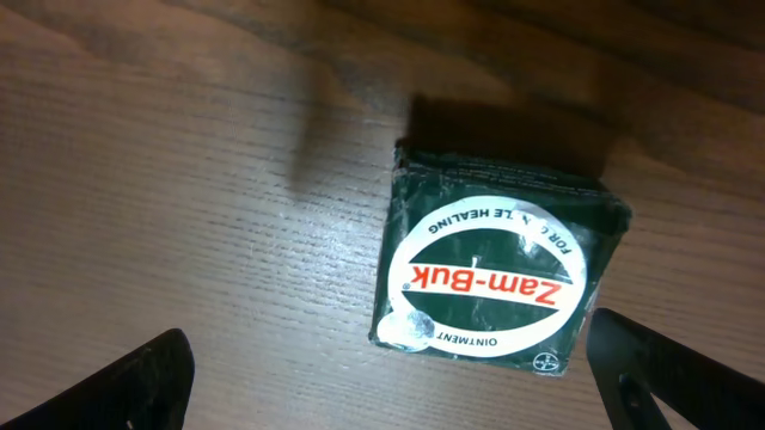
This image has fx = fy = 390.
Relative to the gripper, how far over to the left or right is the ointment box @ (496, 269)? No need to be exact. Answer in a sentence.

The sideways correction needed to align the end effector with the ointment box @ (496, 269) is 3 centimeters to the right.

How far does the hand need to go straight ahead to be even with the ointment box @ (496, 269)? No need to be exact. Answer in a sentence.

In the pointing direction, the distance still to close between the jaws and the ointment box @ (496, 269) is 2 centimeters.

